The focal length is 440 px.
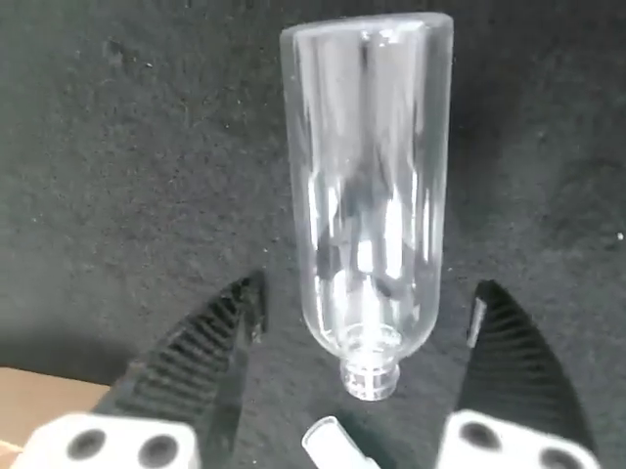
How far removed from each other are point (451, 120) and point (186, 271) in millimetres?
126

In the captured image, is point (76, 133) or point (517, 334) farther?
point (76, 133)

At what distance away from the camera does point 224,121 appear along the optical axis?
0.513 feet

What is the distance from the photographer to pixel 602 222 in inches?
4.79

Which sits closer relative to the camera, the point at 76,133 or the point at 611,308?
the point at 611,308

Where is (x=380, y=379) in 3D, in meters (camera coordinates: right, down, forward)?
(0.022, 0.045, 0.134)

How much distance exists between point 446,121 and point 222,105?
0.248 feet

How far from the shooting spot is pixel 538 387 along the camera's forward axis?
85mm

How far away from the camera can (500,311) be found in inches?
4.22

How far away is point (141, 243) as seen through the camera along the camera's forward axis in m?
0.198

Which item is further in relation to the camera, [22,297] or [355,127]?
[22,297]

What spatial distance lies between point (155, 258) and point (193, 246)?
0.079ft

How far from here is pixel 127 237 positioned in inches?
7.89

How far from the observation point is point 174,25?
149mm

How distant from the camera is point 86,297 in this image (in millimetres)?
233

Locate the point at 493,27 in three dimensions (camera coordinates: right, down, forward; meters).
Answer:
(0.047, -0.051, 0.113)

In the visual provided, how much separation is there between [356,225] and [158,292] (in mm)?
127

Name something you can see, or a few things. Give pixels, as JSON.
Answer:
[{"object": "clear bottle", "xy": [368, 194]}]
